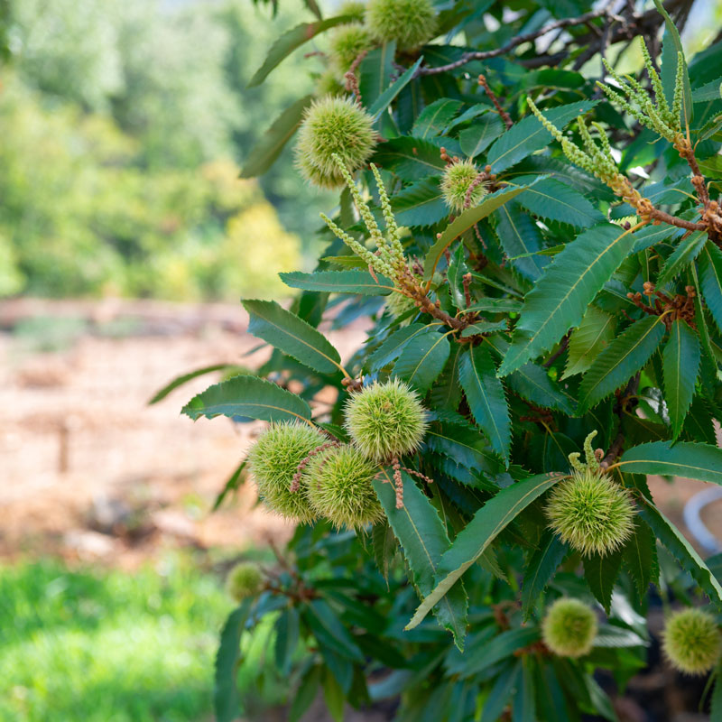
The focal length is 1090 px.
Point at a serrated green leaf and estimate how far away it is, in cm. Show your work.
Position in the image: (422, 545)
Edges: (388, 469), (462, 648)
Size in the image = sqrt((462 - 388)**2 + (648 - 469)**2) = 194 px
Actual size ~ 11.8 cm
Depth = focal length * actual size / size in the image = 1090 * 11.8 / 194 = 66.3 cm
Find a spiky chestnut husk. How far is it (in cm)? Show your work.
Position in the image: (283, 467)
Edges: (282, 515), (284, 422)
Size in the image = sqrt((284 - 282)**2 + (515 - 422)**2) = 93 px
Actual size ~ 6.2 cm
Depth = focal length * actual size / size in the image = 1090 * 6.2 / 93 = 72.7 cm
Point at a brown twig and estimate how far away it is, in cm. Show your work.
Position in the image: (495, 102)
Edges: (479, 73), (511, 126)
Size in the image = sqrt((511 - 479)**2 + (126 - 73)**2) = 62 px
Actual size ~ 4.9 cm
Depth = focal length * actual size / size in the image = 1090 * 4.9 / 62 = 86.1 cm
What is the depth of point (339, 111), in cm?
83.5
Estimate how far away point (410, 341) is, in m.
0.722
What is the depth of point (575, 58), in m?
1.089
